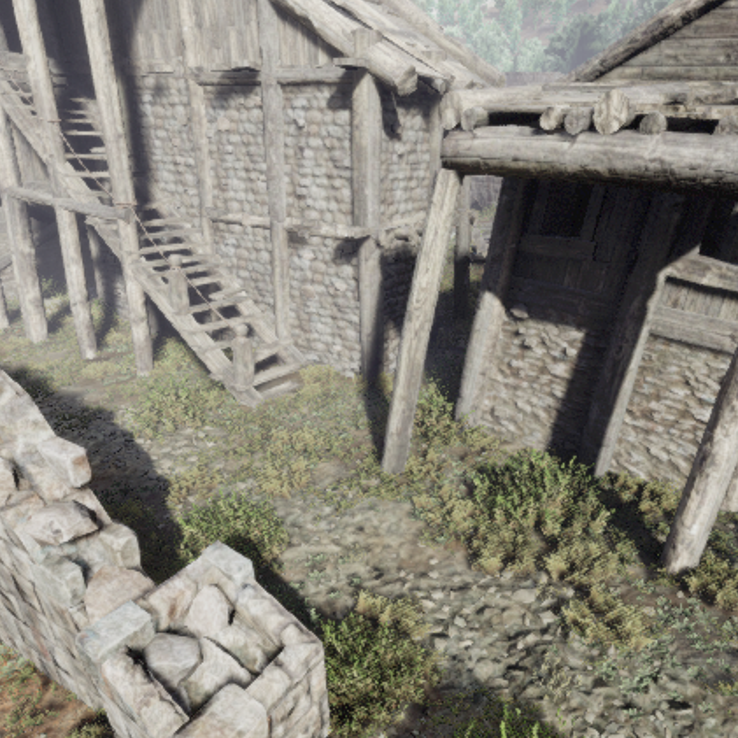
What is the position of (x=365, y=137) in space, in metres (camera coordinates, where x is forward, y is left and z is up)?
(11.66, 0.00, 4.42)

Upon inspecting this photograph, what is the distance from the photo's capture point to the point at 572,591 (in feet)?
21.1

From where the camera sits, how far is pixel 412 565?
7508mm

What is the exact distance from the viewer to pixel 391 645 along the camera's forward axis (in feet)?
19.6

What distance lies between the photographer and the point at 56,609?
535 centimetres

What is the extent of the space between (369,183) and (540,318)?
4604 mm

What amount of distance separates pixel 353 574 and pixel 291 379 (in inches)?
278

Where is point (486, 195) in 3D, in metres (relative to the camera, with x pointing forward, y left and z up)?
(34.24, -7.10, 10.03)

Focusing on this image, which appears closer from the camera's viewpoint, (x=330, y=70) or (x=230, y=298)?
(x=330, y=70)

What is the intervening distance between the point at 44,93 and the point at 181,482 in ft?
32.1

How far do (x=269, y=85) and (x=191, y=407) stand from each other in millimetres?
6894

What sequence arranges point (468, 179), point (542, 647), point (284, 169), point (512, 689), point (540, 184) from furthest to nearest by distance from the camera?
1. point (468, 179)
2. point (284, 169)
3. point (540, 184)
4. point (542, 647)
5. point (512, 689)

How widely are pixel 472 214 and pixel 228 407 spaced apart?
8.57 metres

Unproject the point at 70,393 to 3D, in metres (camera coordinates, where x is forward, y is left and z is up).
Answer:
(13.92, 6.96, -0.68)

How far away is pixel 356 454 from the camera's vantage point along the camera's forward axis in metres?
10.4

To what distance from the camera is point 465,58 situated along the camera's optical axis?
586 inches

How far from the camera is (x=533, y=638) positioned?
580cm

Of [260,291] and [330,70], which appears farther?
[260,291]

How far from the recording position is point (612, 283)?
8.72m

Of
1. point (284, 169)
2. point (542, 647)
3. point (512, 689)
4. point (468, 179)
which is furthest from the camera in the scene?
point (468, 179)

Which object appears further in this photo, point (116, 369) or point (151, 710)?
point (116, 369)

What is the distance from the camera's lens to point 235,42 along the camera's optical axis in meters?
13.2

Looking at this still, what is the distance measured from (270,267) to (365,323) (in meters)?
2.98
